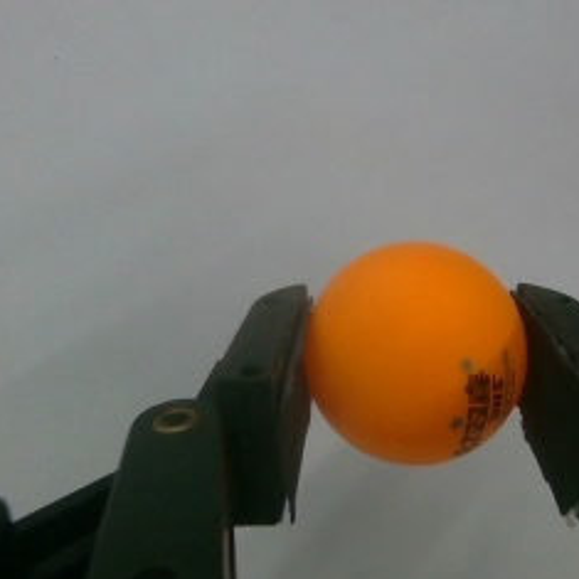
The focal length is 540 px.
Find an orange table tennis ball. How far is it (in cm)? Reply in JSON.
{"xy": [415, 338], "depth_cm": 7.0}
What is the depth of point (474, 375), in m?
0.071
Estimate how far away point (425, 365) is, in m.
0.069
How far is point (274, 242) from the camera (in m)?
0.200
